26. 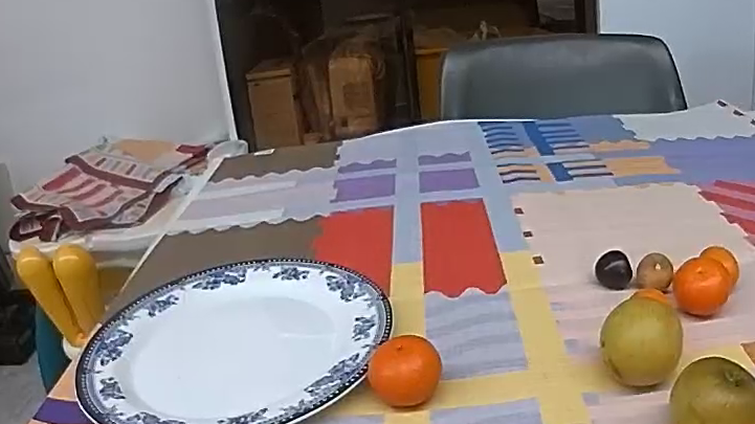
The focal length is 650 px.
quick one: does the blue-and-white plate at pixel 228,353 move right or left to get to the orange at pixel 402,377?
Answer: Right
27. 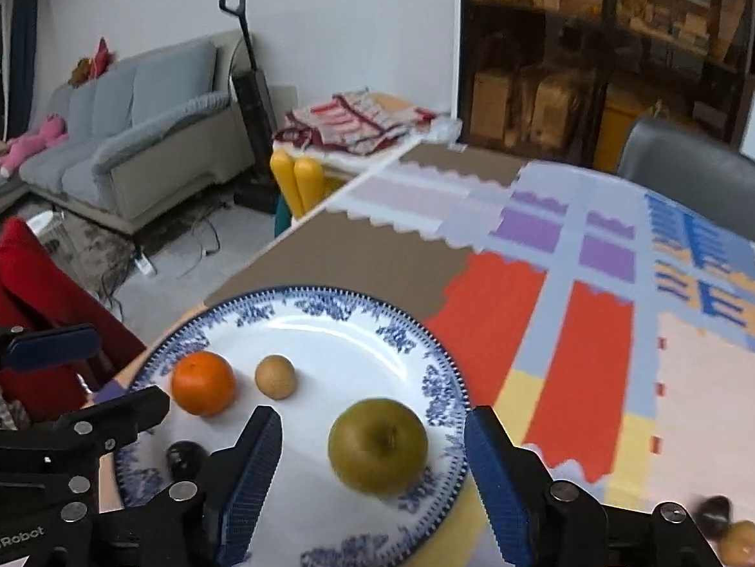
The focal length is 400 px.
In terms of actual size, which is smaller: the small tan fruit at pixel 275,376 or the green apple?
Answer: The small tan fruit
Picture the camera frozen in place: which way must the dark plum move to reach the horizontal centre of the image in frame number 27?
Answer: Right
